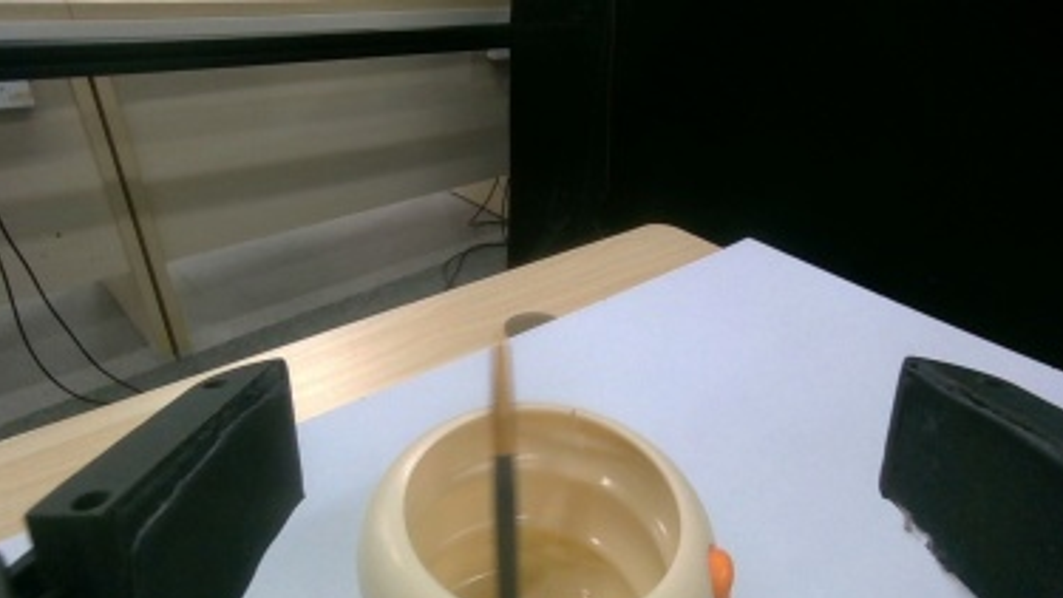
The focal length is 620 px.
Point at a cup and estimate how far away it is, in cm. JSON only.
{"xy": [630, 537], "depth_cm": 20.5}
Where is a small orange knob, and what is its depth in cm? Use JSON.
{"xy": [715, 559], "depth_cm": 16.6}
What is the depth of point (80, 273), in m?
1.190
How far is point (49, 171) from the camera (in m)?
1.083
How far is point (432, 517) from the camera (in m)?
0.197
